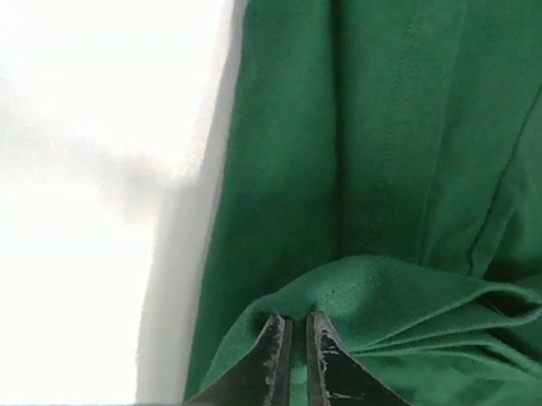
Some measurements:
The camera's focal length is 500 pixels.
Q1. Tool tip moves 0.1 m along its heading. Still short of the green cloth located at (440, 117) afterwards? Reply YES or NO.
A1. NO.

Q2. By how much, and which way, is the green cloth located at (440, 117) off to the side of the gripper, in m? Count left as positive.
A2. -0.058

